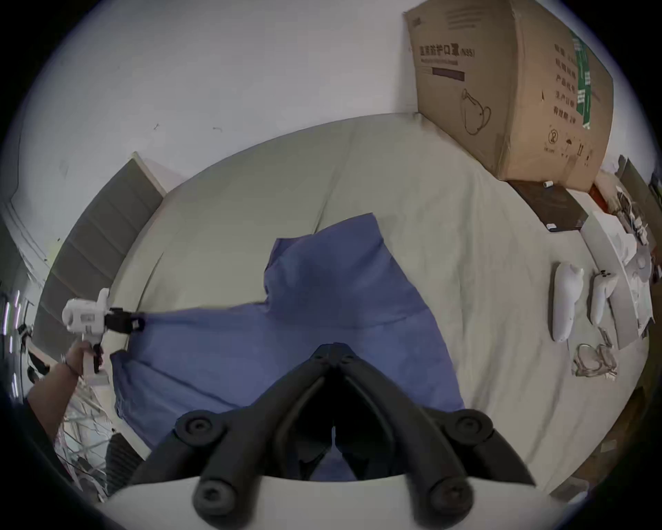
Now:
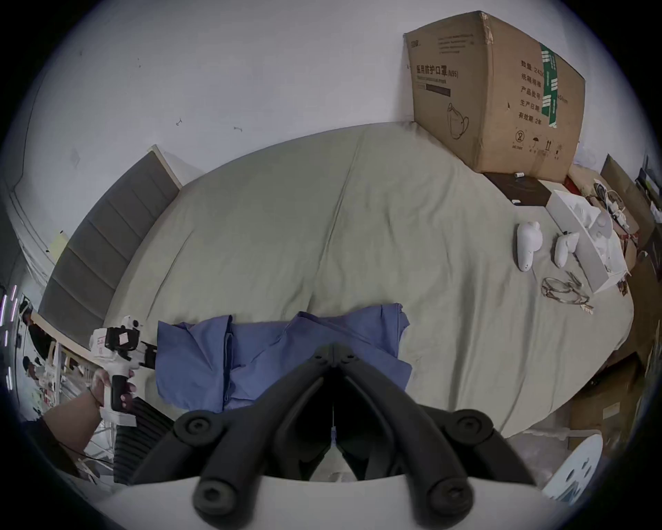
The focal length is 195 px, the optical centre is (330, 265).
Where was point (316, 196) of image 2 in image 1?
[288, 220]
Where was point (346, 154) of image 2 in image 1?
[334, 155]
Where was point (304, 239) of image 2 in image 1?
[265, 290]
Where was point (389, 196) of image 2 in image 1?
[385, 221]
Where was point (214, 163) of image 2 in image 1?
[197, 168]
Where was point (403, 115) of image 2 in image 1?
[405, 105]
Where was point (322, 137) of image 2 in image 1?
[310, 133]
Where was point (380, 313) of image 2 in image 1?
hidden
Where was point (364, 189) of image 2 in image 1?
[352, 209]
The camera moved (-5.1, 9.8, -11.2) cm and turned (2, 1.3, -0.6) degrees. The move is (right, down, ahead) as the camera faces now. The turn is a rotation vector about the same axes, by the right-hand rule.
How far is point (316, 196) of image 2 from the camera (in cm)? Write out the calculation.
Same point in image 1: (288, 220)
Lens distortion: small
Corrected for the turn = (288, 220) rotated by (-2, -1.3, 0.6) degrees = (284, 226)
Shift in x = 284 - 316 = -32 px
Pixels from centre = 284 - 330 = -46 px
Depth = (focal length * move right - pixels from centre * move ahead) / shift = (195 * (-5.1) - (-46) * (-11.2)) / (-32) = (-994.5 - 515.2) / (-32) = -1509.7 / (-32) = 47.2 cm
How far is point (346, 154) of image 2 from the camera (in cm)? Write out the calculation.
Same point in image 1: (334, 155)
Lens distortion: too large to triangulate
Depth ~ 60.4 cm
